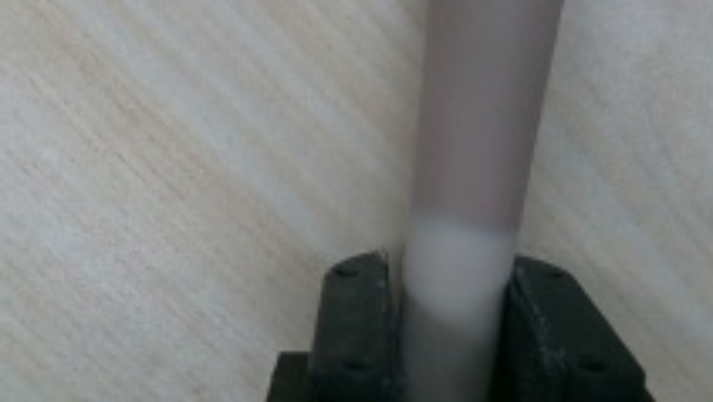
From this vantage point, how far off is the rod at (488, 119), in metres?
0.075 m
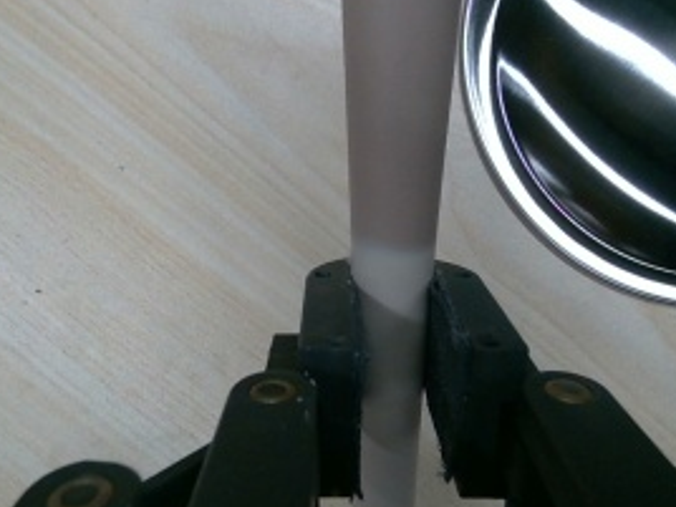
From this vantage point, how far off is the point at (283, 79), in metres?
0.163 m
